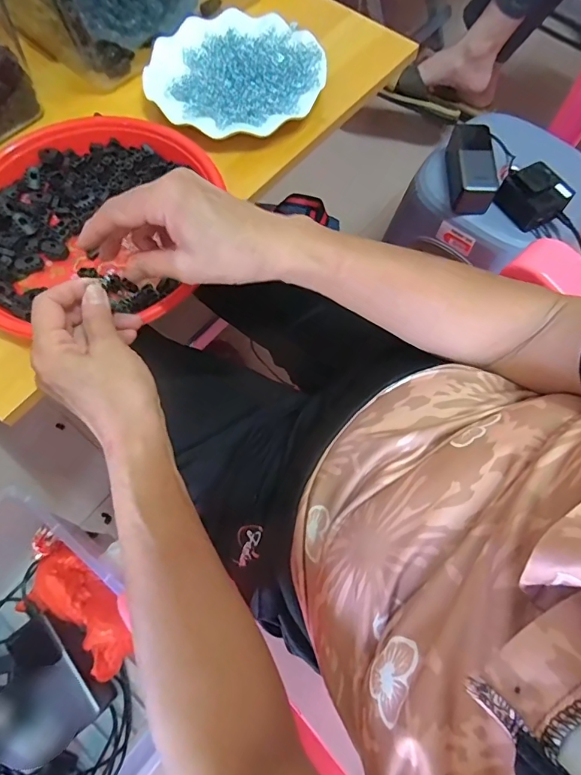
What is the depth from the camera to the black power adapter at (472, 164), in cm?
68.6
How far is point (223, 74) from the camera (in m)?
0.468
